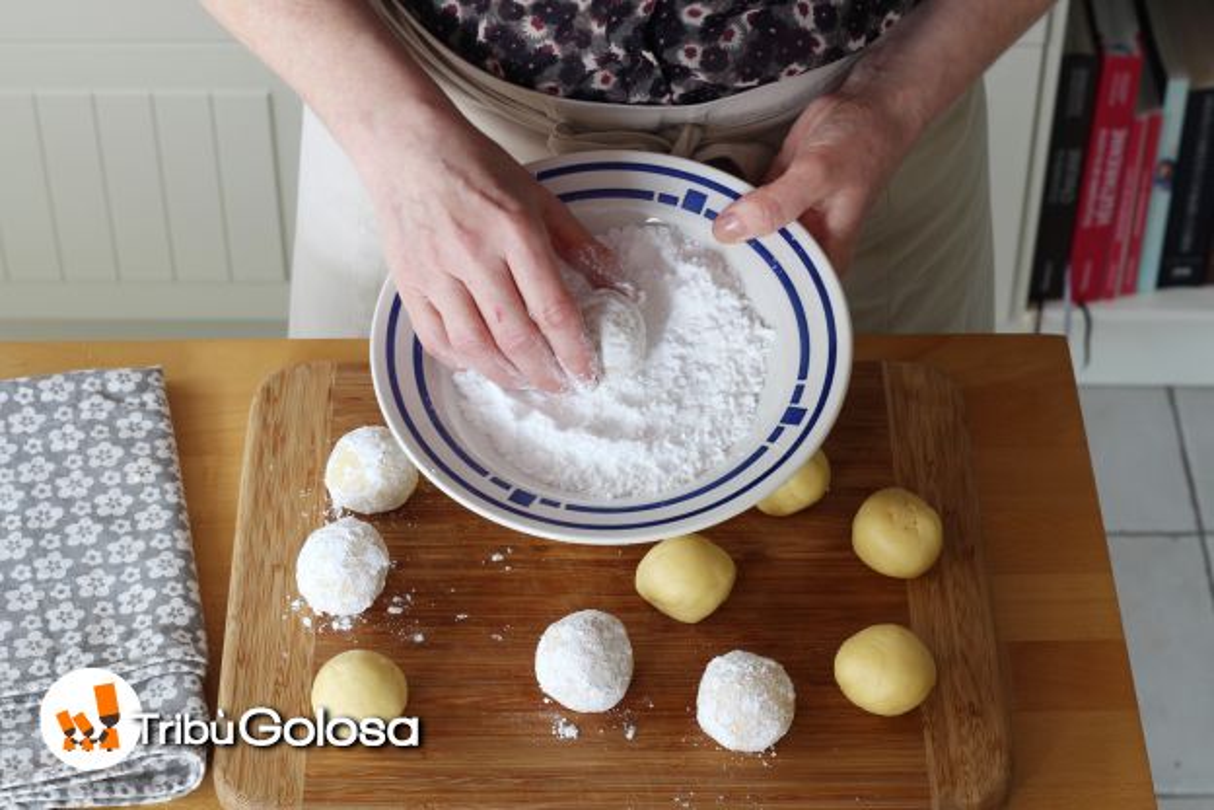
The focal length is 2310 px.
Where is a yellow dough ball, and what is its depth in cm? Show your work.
Location: (886, 670)
Edge pixels: (835, 661), (934, 678)
Size in pixels = sqrt((934 - 835)^2 + (678 - 661)^2) = 100 px
Real size: about 4.8 cm
Distance = focal length * real size / size in pixels = 2310 * 4.8 / 100 = 110.9 cm
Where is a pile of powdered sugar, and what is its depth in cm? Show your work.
Location: (648, 396)
Edge pixels: (528, 474), (746, 298)
Size in pixels = sqrt((746 - 528)^2 + (474 - 298)^2) = 280 px
Real size: about 13.7 cm
Distance = focal length * real size / size in pixels = 2310 * 13.7 / 280 = 113.0 cm
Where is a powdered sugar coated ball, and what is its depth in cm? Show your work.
Location: (746, 701)
Edge pixels: (718, 657), (771, 744)
Size in pixels = sqrt((771 - 718)^2 + (744 - 657)^2) = 102 px
Real size: about 4.8 cm
Distance = focal length * real size / size in pixels = 2310 * 4.8 / 102 = 108.7 cm
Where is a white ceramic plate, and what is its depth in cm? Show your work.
Location: (781, 405)
Edge pixels: (411, 456), (839, 289)
Size in pixels = sqrt((839 - 411)^2 + (456 - 289)^2) = 459 px
Real size: about 22.2 cm
Distance = focal length * real size / size in pixels = 2310 * 22.2 / 459 = 111.7 cm
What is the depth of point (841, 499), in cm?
118.3
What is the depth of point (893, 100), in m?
1.181
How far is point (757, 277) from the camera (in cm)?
116.0
